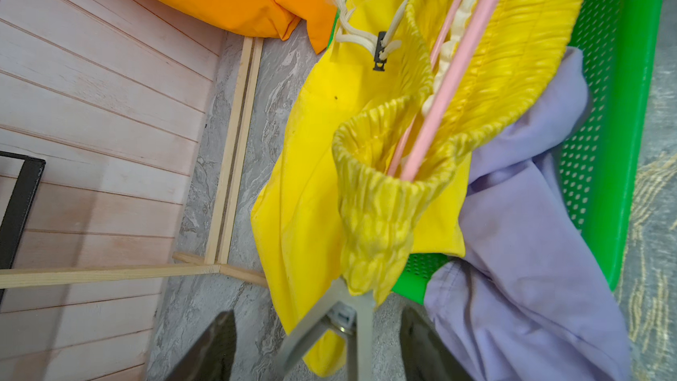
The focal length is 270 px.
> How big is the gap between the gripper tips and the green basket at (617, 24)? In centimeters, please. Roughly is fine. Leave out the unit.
29
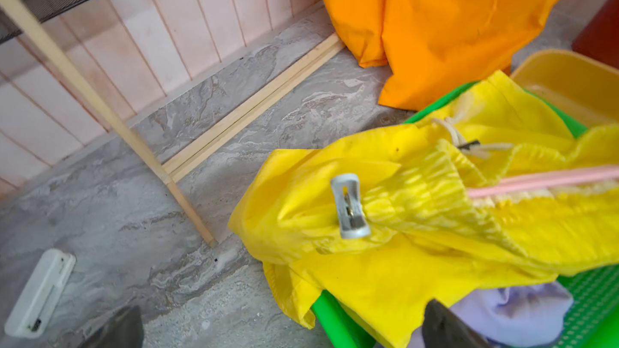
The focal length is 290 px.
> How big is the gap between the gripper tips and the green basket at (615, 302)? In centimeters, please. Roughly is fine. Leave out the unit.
36
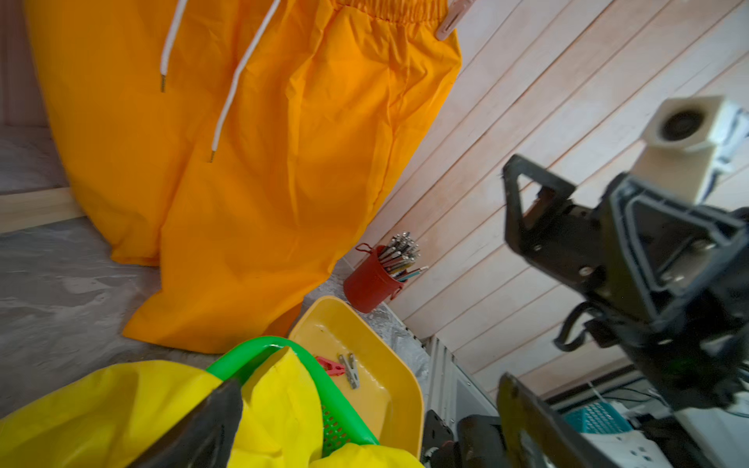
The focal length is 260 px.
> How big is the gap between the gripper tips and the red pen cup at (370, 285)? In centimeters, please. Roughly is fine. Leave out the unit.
45
